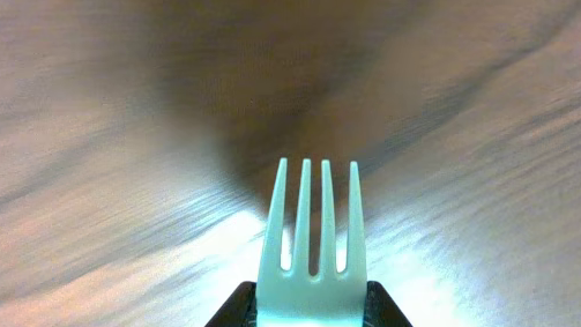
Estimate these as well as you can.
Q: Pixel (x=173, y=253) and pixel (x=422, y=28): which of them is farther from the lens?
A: Pixel (x=173, y=253).
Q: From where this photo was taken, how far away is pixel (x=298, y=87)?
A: 10.0 centimeters.
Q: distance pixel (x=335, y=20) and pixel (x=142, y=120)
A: 5.9 centimeters.
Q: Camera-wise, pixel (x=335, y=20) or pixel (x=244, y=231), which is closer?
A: Pixel (x=335, y=20).
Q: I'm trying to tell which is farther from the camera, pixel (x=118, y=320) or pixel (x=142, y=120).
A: Pixel (x=118, y=320).
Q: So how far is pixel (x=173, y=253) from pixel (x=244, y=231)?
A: 2.5 centimeters.
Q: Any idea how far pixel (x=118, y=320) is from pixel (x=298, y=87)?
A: 10.4 centimeters.
